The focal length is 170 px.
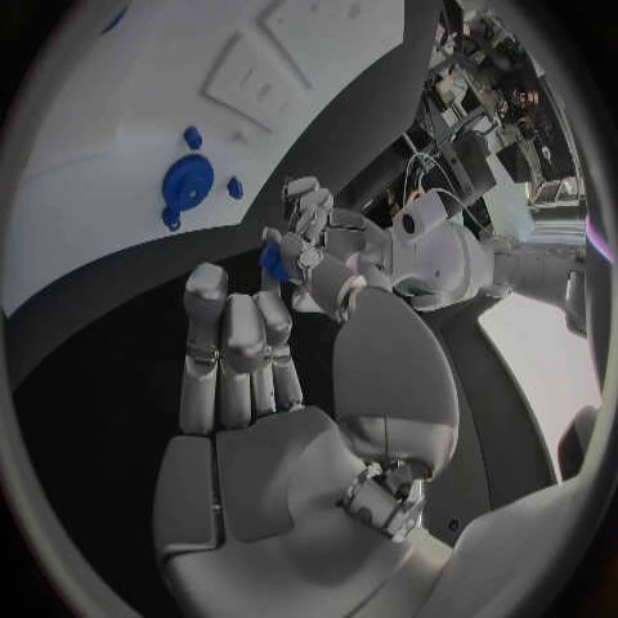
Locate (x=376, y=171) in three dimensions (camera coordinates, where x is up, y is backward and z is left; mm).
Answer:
(857, -1134, -570)

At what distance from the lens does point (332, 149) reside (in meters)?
0.32

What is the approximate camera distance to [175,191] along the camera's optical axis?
0.450 feet

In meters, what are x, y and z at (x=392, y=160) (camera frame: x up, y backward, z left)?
(0.903, -1.039, -0.671)

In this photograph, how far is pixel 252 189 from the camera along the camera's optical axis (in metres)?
0.26

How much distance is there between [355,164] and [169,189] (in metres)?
0.53

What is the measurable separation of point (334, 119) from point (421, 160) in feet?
3.32

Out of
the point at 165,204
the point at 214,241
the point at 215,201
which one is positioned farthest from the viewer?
the point at 214,241

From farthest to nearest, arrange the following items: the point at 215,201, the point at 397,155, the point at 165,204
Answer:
the point at 397,155, the point at 215,201, the point at 165,204

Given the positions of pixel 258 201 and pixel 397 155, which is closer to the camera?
pixel 258 201

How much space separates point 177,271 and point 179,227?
15.9 centimetres

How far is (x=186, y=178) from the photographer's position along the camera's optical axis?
0.436 ft

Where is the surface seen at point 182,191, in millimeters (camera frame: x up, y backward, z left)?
(97, -137, 126)

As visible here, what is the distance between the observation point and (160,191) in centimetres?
13.0

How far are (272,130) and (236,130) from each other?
0.05 meters

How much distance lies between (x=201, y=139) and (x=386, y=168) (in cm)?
144.9

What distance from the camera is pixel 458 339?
1.76 meters

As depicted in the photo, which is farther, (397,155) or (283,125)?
(397,155)

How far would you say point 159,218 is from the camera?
6.10 inches

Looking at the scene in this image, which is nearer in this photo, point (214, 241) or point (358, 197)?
point (214, 241)

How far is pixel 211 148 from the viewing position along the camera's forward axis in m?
0.14

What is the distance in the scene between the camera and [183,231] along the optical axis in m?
0.21

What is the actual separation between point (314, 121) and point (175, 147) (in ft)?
0.69
